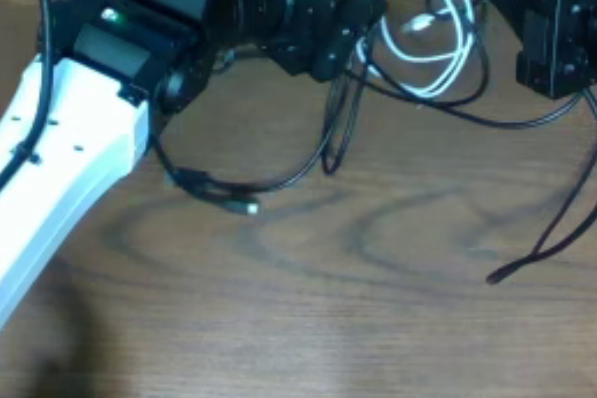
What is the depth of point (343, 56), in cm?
69.5
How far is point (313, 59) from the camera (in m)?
0.69
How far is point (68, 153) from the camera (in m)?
0.49
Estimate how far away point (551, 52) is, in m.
0.52
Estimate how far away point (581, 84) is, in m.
0.55
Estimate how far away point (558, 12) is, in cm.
51.4
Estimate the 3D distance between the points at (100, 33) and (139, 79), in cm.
3.6
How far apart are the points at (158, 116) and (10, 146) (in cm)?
9.1
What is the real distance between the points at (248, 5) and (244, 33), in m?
0.02
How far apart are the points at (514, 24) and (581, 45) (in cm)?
6.1
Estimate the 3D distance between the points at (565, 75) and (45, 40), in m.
0.26
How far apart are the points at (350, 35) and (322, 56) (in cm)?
2.8
